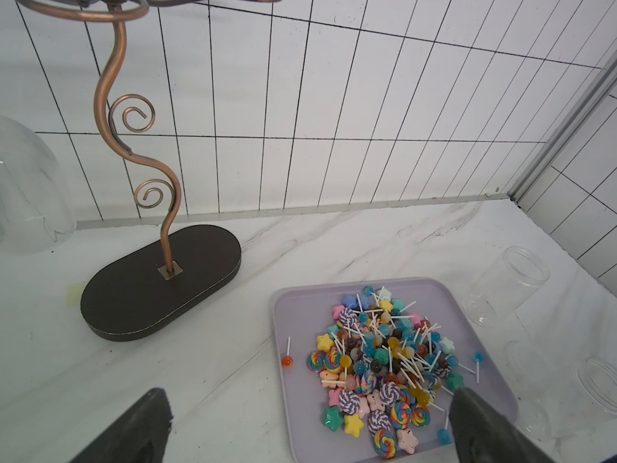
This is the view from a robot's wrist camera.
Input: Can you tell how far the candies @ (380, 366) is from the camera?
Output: 34.9 cm
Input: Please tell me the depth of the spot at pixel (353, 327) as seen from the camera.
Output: 39.7 cm
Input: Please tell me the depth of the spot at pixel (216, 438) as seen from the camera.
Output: 29.1 cm
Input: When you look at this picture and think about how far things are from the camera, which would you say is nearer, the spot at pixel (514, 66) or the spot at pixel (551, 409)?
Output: the spot at pixel (551, 409)
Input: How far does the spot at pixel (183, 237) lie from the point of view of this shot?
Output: 43.5 cm
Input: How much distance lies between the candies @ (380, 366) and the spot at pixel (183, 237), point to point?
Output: 32.5 cm
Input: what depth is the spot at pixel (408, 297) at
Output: 47.4 cm
